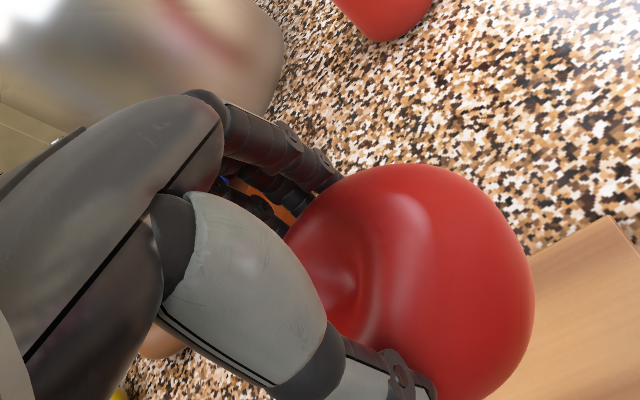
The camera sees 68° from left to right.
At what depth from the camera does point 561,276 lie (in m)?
0.269

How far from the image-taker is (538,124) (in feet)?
1.069

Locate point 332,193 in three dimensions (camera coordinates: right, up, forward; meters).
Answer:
(0.004, 0.002, 0.151)

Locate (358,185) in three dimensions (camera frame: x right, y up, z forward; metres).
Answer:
(0.012, 0.004, 0.142)

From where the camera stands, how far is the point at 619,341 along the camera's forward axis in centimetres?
24.0

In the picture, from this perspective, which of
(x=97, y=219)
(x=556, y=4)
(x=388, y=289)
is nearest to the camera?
(x=97, y=219)

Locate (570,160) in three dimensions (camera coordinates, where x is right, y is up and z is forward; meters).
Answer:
(0.160, 0.025, 0.302)

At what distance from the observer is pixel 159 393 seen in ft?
1.590

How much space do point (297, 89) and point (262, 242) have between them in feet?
1.529

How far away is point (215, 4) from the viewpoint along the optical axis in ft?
1.641

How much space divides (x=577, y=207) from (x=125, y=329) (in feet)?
0.955

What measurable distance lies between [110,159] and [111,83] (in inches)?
16.89

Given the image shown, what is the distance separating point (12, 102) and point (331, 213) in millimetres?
457

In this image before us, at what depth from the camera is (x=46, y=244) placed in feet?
0.192

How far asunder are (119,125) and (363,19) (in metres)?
0.387

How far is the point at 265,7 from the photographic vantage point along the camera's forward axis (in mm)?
654

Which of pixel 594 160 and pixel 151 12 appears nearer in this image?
pixel 594 160

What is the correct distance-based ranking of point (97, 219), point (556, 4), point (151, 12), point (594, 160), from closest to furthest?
point (97, 219), point (594, 160), point (556, 4), point (151, 12)

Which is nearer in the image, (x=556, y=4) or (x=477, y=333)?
(x=477, y=333)

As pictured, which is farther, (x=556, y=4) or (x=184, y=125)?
(x=556, y=4)

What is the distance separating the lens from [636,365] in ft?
0.760

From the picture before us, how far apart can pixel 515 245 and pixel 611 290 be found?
147mm

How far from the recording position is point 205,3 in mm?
489
